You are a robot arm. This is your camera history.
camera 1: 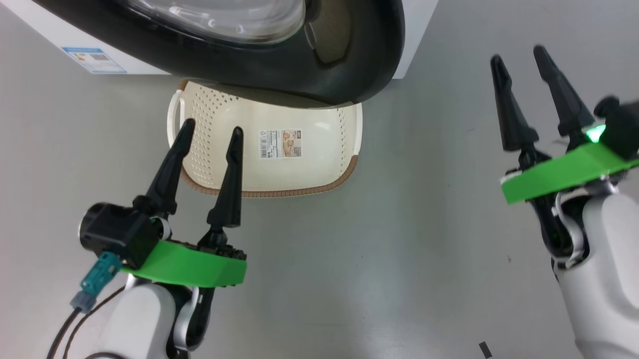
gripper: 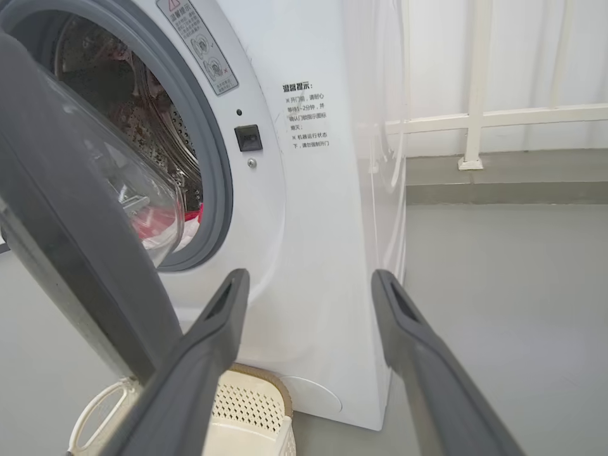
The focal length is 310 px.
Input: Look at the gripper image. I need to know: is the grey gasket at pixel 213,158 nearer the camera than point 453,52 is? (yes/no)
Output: Yes.
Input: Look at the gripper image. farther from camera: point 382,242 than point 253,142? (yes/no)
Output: Yes.
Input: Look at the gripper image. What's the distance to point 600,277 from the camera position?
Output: 66.3 cm from the camera.
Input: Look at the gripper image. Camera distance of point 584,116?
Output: Point 584,116 sits about 92.8 cm away.
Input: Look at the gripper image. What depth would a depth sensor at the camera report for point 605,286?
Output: 63.9 cm.
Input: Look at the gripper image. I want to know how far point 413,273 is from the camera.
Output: I'd estimate 78.5 cm.
